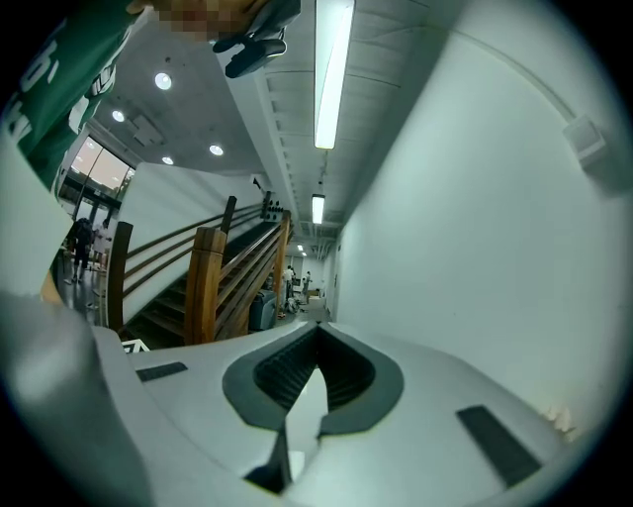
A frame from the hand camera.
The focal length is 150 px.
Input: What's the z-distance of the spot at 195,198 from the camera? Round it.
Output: 212 centimeters
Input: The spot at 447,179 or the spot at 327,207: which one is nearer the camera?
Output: The spot at 447,179
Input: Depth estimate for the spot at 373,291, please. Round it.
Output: 125 centimeters
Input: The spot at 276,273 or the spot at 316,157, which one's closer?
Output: The spot at 316,157
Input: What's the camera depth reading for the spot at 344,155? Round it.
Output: 170 centimeters
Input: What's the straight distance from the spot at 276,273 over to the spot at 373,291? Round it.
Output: 213 centimeters
